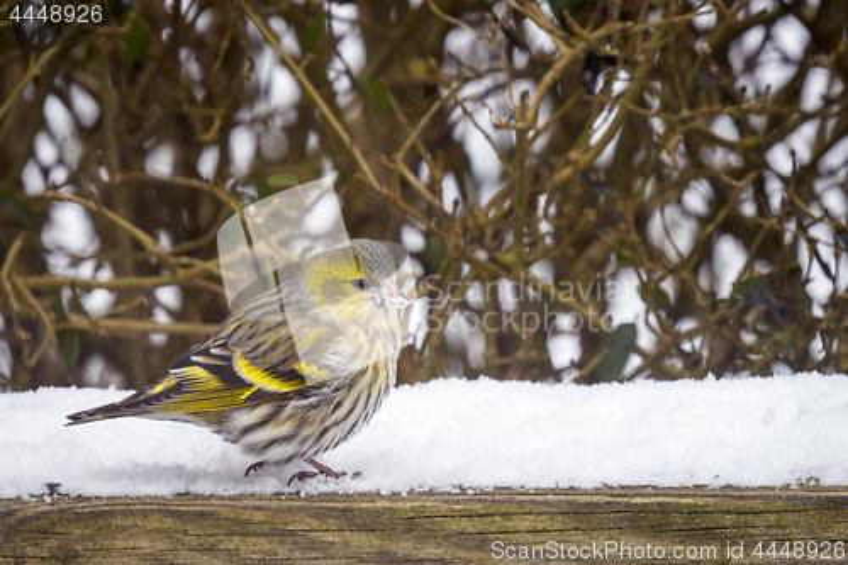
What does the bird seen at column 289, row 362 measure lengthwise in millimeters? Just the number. 113
